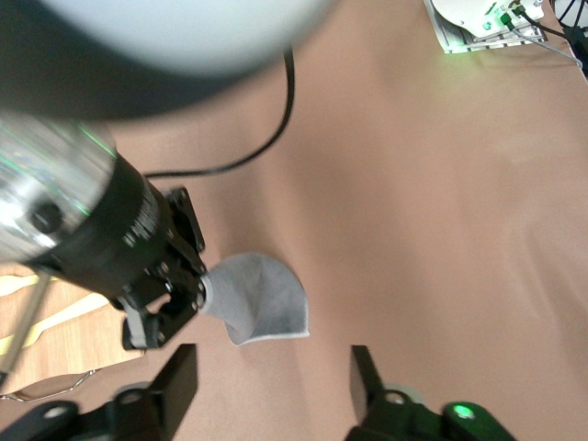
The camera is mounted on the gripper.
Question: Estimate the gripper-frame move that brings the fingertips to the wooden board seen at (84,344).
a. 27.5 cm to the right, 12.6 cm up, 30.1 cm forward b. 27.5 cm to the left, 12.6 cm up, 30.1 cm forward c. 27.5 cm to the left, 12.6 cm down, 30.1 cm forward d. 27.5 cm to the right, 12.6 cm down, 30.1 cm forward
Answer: c

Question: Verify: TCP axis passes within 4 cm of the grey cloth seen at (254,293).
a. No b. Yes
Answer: a

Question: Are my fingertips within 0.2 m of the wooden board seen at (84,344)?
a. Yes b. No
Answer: b

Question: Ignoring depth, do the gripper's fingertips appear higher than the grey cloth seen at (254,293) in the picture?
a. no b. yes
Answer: a

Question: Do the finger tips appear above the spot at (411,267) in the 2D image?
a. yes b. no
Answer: b

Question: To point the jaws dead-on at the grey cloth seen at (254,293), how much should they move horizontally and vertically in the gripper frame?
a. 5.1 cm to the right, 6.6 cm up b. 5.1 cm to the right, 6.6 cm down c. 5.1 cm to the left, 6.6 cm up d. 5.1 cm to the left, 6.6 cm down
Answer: d

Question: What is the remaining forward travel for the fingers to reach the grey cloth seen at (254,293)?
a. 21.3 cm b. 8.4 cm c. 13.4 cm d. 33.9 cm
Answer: d

